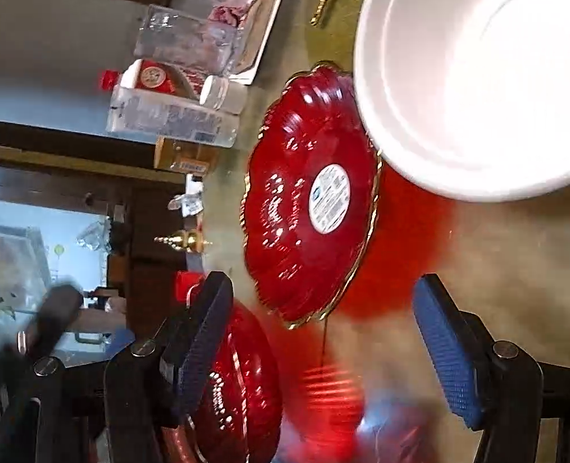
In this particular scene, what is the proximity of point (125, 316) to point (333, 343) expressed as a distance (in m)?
1.152

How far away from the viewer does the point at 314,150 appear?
0.237m

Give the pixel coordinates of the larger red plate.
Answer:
(233, 398)

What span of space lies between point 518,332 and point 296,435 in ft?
0.805

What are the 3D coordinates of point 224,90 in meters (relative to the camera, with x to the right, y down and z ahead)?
(-0.073, -0.161, 0.384)

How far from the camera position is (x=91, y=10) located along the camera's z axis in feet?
3.923

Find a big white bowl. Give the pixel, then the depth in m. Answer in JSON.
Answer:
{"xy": [522, 27], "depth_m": 0.105}

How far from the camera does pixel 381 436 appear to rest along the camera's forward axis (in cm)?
19.1

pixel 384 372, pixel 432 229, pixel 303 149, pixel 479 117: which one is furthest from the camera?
pixel 303 149

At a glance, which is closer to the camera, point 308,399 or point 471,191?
point 471,191

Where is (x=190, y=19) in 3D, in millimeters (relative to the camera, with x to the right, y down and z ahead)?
(-126, -259, 373)

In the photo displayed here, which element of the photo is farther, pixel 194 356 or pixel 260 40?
pixel 260 40

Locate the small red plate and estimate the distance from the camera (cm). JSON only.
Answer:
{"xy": [312, 193], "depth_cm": 24.1}

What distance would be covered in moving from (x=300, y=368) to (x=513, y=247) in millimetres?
219

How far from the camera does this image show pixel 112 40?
4.478ft

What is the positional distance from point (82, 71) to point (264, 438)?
72.15 inches

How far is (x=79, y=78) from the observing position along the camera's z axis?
1.469 metres

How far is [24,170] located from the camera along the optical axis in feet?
4.159

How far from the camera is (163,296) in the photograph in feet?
4.245

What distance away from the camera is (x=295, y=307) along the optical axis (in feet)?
0.697
